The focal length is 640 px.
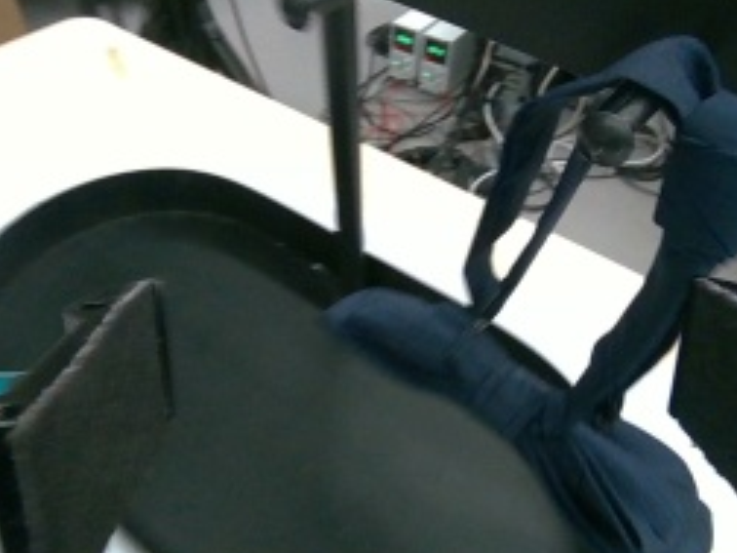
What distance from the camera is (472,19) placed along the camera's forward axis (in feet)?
0.48

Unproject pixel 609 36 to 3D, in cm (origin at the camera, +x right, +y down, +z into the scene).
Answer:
(4.8, -4.8, 13.0)

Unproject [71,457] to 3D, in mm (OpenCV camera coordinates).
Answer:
(-33, 20, 69)

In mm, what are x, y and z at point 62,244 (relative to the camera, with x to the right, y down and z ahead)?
(-158, -17, 324)

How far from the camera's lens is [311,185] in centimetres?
39.0

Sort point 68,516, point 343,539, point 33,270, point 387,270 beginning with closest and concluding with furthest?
point 68,516 < point 343,539 < point 387,270 < point 33,270

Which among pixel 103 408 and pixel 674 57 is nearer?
pixel 103 408

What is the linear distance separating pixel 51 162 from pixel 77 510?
0.37 metres

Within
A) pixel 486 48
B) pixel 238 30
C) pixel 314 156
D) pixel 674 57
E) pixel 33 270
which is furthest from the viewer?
pixel 238 30

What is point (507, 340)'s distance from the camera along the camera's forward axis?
26.7 centimetres

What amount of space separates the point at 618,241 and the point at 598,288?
111.6 cm

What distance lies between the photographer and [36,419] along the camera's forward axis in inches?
2.43

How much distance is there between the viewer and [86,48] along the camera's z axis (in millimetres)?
500

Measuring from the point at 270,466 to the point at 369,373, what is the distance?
6.0 cm

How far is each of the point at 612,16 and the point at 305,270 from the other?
212 millimetres

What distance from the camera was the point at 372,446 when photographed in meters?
0.25

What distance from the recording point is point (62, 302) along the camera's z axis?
29.9cm

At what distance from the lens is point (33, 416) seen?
0.06 m

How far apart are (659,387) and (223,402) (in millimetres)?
191

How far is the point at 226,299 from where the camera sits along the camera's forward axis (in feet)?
1.00

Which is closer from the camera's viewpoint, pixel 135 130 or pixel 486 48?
pixel 135 130

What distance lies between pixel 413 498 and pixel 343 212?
11.3cm
